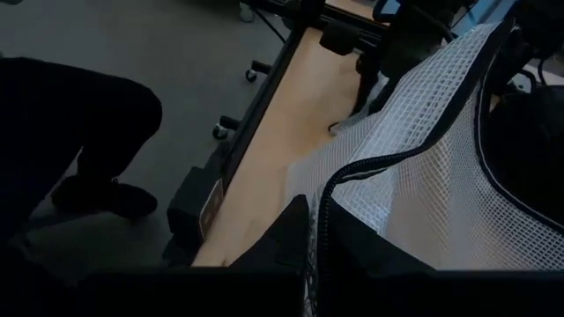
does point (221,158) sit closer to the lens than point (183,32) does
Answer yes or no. Yes
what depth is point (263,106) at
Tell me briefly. Looks like 0.369 metres.
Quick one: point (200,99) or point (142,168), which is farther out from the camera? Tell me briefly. Point (200,99).
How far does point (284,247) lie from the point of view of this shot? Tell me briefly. About 0.066 metres from the camera.
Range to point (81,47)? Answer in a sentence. I'd estimate 1.496 metres.
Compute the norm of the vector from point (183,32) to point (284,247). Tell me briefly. About 1.993 metres, straight-line.
